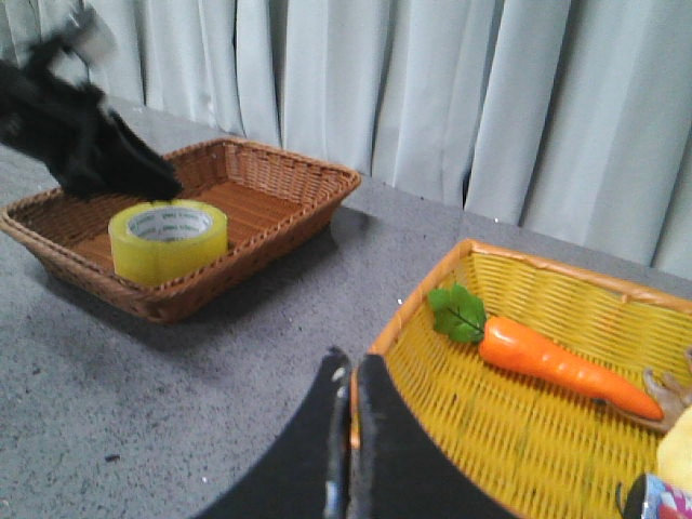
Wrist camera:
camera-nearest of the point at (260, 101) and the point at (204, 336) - the point at (204, 336)
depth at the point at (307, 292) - 21.6 inches
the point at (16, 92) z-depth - 13.7 inches
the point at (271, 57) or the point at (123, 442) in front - the point at (123, 442)
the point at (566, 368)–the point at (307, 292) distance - 10.0 inches
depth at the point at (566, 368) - 16.4 inches
